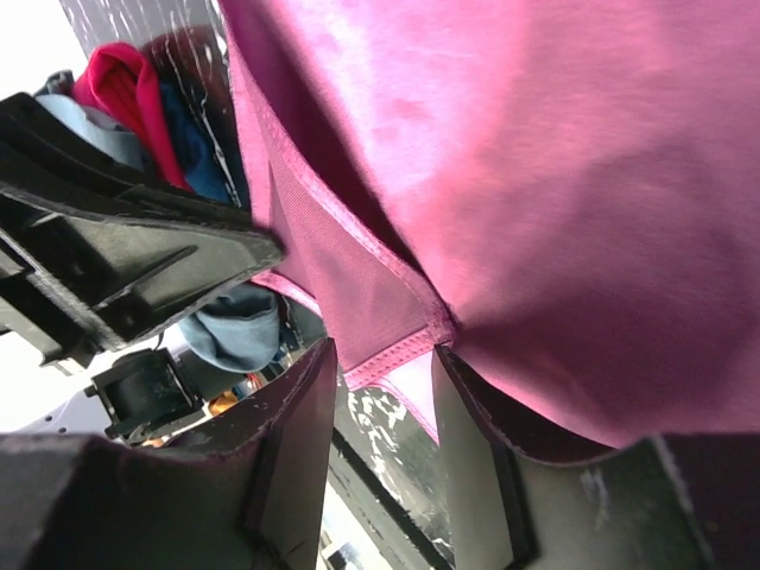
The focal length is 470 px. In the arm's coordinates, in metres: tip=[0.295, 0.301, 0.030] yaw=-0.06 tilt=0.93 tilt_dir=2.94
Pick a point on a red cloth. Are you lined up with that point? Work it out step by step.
Red cloth: at (116, 83)
Going straight down, the gripper lands at: (397, 340)
Offset right in the image ~ -0.227 m
Offset up in the image ~ 0.024 m
Image right, in the arm's axes = (cos(yaw), sin(yaw)) = (cos(-0.06), sin(-0.06)) = (0.998, -0.060)
Image up, in the arm's axes = (-sin(yaw), cos(yaw)) = (0.060, 0.998)
Move = offset right * image right + offset up * image up = -0.227 * (0.998, -0.060) + 0.024 * (0.060, 0.998) = (-0.225, 0.038) m
New position = tip + move = (0.295, 0.301) + (-0.225, 0.038) = (0.070, 0.339) m
Distance to move = sqrt((-0.225)**2 + 0.038**2) = 0.228 m
Lined up (within 0.02 m)? 0.228 >= 0.02, so no
